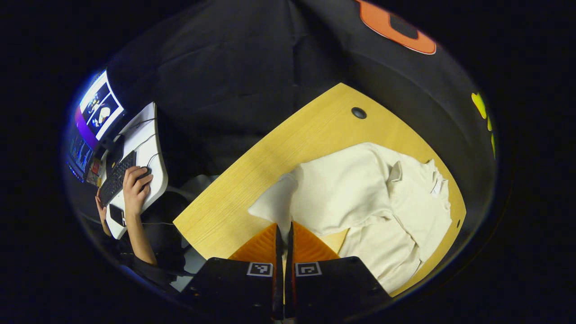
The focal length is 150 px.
closer: the garment at pixel (382, 211) or the table at pixel (252, 180): The garment.
depth at the spot at pixel (190, 213): 0.254 meters.
camera-to-spot at pixel (209, 66) distance: 0.371 meters.
the spot at pixel (349, 169) camera range: 0.294 meters.
distance from camera to the spot at pixel (390, 249): 0.210 meters.
estimated 3D distance, the spot at pixel (390, 249) to the garment at pixel (382, 211): 0.138 meters.
